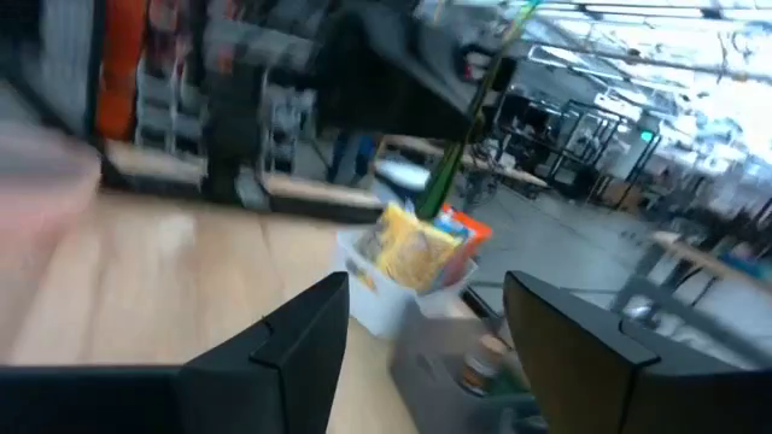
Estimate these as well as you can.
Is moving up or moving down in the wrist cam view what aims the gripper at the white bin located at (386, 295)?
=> Down, in the camera frame.
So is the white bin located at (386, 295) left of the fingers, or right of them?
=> Left, no doubt.
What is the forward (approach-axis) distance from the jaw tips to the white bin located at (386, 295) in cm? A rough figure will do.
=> 30 cm ahead.
